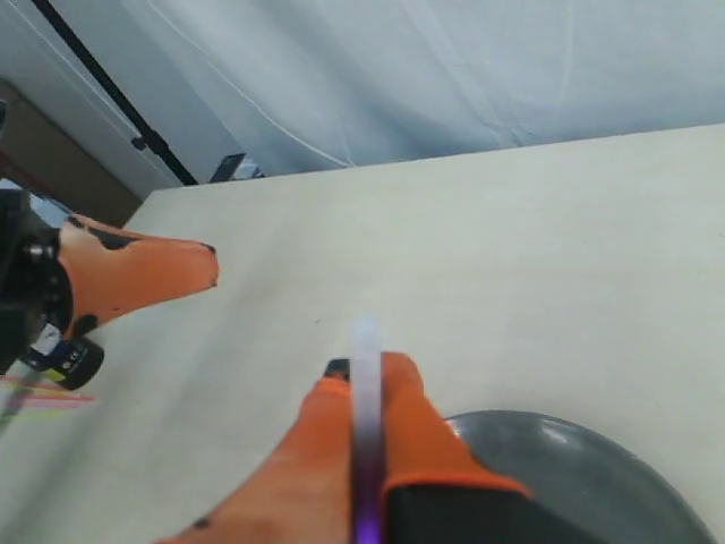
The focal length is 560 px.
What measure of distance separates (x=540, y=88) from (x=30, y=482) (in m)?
0.585

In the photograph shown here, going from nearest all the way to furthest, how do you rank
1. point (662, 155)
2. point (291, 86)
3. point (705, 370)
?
point (705, 370), point (662, 155), point (291, 86)

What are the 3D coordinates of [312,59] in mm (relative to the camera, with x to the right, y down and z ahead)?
(-52, -193, 592)

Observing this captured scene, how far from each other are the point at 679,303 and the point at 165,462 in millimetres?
393

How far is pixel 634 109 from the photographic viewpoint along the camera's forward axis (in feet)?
1.664

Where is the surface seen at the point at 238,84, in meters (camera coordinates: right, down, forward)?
(-0.145, -0.187, 0.663)

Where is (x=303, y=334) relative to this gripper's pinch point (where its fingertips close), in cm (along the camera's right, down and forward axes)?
(-5.2, 4.6, 36.2)

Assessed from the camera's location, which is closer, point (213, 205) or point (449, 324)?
point (449, 324)

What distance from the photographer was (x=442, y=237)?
1.609 ft

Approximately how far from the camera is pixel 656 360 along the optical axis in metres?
0.337

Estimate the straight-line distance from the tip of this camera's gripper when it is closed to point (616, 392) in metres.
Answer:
0.268

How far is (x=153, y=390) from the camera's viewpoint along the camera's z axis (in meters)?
0.515

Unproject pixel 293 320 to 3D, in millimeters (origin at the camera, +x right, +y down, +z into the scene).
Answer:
(-60, 69, 500)

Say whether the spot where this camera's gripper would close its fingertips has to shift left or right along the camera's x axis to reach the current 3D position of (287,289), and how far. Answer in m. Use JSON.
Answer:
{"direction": "left", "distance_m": 0.072}

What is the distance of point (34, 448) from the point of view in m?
0.532

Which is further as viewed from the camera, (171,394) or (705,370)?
(171,394)

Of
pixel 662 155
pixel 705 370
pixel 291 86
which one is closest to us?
pixel 705 370

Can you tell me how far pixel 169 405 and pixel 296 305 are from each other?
0.139 metres

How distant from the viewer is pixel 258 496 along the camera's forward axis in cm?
6.8

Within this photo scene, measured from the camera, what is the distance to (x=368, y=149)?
26.27 inches

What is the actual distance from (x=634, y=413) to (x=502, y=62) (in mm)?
328

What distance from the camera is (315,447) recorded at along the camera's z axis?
81mm

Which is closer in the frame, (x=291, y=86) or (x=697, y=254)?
(x=697, y=254)

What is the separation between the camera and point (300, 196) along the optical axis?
63.3 cm

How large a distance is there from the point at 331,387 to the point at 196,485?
374 mm

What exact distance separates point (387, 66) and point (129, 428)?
0.417 metres

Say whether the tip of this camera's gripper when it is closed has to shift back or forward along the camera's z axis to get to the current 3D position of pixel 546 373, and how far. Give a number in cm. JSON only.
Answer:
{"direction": "forward", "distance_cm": 24.2}
